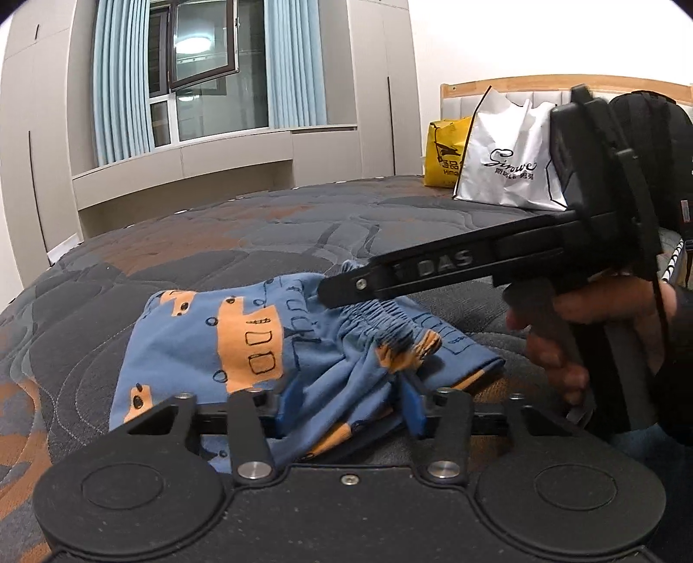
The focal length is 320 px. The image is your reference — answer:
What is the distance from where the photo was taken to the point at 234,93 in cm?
210.5

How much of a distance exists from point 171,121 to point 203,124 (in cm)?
27.3

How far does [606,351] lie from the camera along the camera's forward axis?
120mm

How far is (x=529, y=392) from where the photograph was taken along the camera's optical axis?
17.3 cm

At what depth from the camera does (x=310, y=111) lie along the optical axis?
210.3 centimetres

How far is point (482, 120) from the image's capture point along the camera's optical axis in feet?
2.427

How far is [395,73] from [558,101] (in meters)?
1.269

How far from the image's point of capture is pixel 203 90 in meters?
1.953

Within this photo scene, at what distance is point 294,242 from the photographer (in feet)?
1.758

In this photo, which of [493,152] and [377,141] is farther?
[377,141]

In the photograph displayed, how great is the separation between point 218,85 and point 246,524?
2.828 meters

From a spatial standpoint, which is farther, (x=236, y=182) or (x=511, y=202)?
(x=236, y=182)

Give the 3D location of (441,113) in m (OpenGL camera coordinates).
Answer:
(0.516, 1.082, -1.612)

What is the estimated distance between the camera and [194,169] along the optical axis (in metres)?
1.537

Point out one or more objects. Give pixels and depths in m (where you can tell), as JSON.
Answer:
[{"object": "yellow bag", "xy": [446, 152], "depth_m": 0.945}, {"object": "elastic waistband", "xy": [381, 316]}, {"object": "curtained window", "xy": [204, 74]}, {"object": "white shopping bag", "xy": [507, 160], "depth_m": 0.708}, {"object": "black backpack", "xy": [663, 165]}]

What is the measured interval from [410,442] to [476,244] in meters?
0.101

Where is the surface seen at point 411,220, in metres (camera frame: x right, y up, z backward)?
(0.123, 0.163, -0.651)

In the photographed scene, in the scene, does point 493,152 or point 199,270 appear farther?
point 493,152
